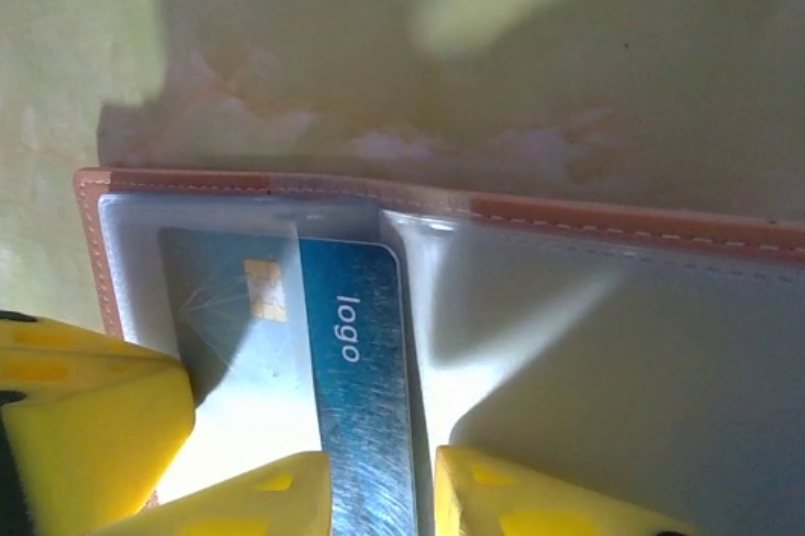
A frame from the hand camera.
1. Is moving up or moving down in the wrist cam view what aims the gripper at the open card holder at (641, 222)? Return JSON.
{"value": "up"}
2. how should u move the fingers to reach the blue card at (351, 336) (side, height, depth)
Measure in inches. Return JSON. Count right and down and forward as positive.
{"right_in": -0.2, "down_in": -0.7, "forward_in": 0.6}
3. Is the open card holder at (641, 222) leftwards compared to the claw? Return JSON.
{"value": false}
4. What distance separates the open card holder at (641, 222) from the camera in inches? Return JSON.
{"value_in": 3.0}
